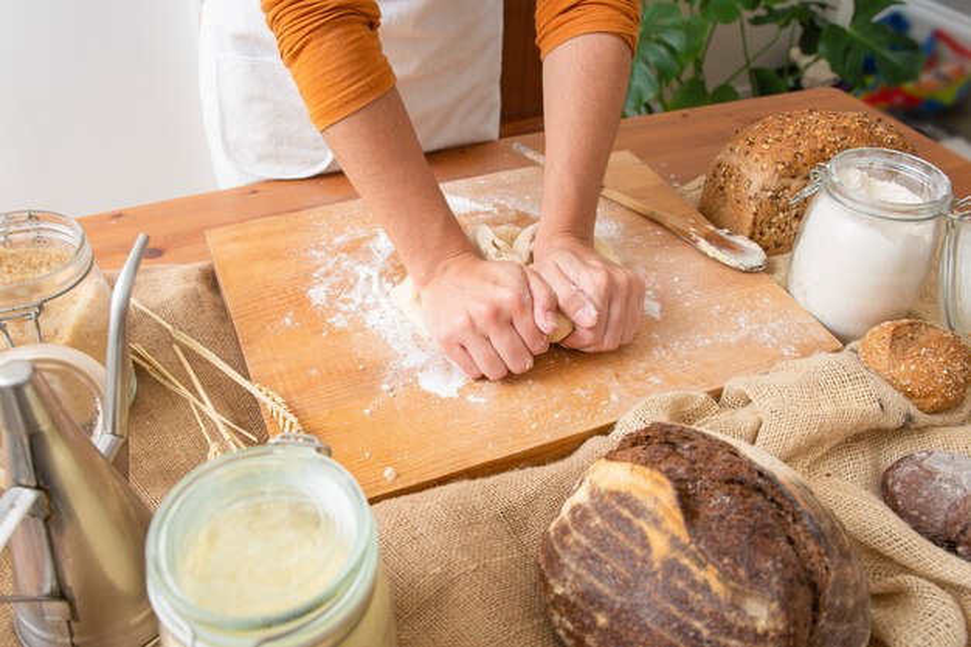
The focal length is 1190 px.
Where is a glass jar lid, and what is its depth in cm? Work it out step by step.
Position in the image: (262, 543)
Edges: (149, 562), (373, 526)
Apparent size = sqrt((373 - 149)^2 + (562 - 526)^2) = 227 px
Real size ≈ 12.3 cm
Distance = focal length * real size / apparent size = 1190 * 12.3 / 227 = 64.5 cm
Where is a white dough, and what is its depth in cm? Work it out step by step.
Position in the image: (494, 252)
Edges: (391, 294), (607, 242)
Apparent size = sqrt((607 - 391)^2 + (294 - 242)^2) = 222 px
Real size ≈ 19.5 cm
Distance = focal length * real size / apparent size = 1190 * 19.5 / 222 = 104.5 cm
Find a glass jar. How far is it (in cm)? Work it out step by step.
Position in the image: (867, 238)
Edges: (829, 329), (905, 154)
Apparent size = sqrt((905 - 829)^2 + (329 - 154)^2) = 191 px
Real size ≈ 15.8 cm
Distance = focal length * real size / apparent size = 1190 * 15.8 / 191 = 98.4 cm
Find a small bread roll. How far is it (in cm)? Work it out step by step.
Position in the image: (919, 362)
Edges: (866, 334), (967, 388)
Apparent size = sqrt((967 - 866)^2 + (388 - 334)^2) = 115 px
Real size ≈ 8.8 cm
Distance = focal length * real size / apparent size = 1190 * 8.8 / 115 = 91.1 cm
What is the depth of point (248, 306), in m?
1.025
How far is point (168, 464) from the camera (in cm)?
89.3
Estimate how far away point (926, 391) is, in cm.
90.2
